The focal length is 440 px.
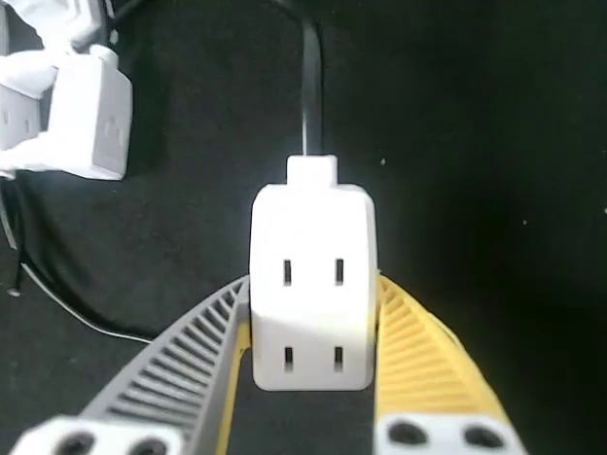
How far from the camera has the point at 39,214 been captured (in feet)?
0.71

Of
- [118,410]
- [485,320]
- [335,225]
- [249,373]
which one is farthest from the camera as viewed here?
[249,373]

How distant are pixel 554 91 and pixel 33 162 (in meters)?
0.21

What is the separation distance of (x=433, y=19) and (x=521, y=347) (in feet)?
0.41

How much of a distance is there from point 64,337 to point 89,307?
1.9 cm

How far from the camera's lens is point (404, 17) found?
0.18 meters

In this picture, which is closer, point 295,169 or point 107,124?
point 295,169

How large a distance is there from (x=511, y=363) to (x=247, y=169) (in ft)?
0.40

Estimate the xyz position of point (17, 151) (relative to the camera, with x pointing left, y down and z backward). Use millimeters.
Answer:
(126, -34, -192)

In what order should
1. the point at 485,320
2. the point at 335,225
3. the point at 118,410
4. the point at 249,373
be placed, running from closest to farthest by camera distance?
1. the point at 118,410
2. the point at 335,225
3. the point at 485,320
4. the point at 249,373

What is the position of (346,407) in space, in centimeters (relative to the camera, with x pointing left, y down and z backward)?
(-1.6, 6.6, -16.4)

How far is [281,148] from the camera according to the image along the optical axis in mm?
185

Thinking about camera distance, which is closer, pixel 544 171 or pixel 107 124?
pixel 544 171

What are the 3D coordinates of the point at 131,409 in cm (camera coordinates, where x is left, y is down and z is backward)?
(3.1, 3.3, -7.9)

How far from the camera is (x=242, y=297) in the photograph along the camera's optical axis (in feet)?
0.38

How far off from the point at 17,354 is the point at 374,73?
0.684ft

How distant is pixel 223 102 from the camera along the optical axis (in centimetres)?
19.6

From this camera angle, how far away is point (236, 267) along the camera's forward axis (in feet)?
0.60

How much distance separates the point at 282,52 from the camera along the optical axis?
191 millimetres

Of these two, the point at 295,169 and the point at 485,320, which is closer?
the point at 295,169

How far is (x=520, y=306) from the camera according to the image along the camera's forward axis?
6.03 inches

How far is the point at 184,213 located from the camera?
0.637 ft

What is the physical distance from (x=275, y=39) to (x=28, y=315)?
0.17 metres
